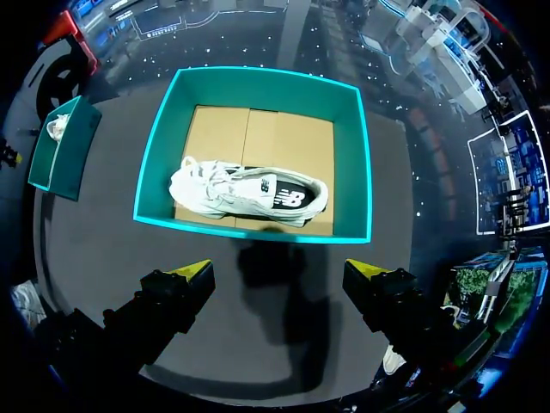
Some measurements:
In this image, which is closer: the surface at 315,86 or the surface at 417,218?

the surface at 315,86

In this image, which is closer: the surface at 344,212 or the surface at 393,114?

the surface at 344,212

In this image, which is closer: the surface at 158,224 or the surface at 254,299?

the surface at 158,224

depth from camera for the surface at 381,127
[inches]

18.0 inches

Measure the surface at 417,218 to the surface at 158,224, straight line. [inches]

24.7 inches

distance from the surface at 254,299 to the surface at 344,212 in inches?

10.4 inches

